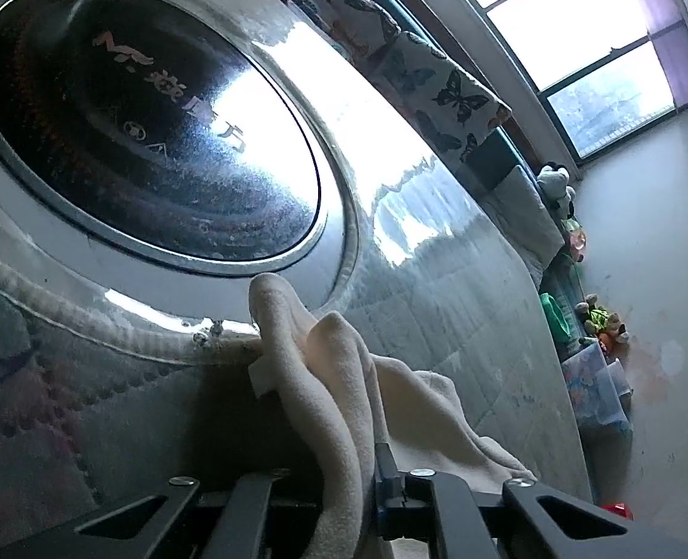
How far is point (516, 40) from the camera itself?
7.980 feet

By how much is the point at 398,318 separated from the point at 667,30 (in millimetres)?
3329

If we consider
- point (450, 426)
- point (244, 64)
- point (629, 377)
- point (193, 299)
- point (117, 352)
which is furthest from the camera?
point (629, 377)

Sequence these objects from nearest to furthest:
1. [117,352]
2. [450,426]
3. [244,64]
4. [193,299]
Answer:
[117,352] < [193,299] < [450,426] < [244,64]

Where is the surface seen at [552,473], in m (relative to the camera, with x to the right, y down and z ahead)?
(0.204, 0.182, 0.374)

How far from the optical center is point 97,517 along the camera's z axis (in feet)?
0.228

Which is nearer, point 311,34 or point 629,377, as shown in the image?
point 311,34

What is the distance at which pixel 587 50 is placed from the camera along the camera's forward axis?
94.49 inches

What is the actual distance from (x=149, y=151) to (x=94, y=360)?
0.106 metres

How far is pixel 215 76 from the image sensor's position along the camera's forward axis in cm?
26.0

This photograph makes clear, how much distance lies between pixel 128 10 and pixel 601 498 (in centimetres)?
235.9

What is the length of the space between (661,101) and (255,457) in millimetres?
3657

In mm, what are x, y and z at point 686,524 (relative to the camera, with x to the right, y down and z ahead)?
(1540, 1016, 1344)

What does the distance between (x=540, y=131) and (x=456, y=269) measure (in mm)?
2803

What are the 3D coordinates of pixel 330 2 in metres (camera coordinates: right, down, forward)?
(-0.055, -1.061, 1.475)

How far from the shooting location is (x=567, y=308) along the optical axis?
2.251 meters

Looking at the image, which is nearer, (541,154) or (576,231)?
(576,231)

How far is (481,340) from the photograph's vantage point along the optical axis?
0.377 m

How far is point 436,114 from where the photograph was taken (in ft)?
5.925

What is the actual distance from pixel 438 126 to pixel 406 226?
1.637 m

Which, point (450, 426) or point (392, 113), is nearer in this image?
point (450, 426)

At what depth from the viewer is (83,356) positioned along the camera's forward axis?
0.114m

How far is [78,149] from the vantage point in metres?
0.152
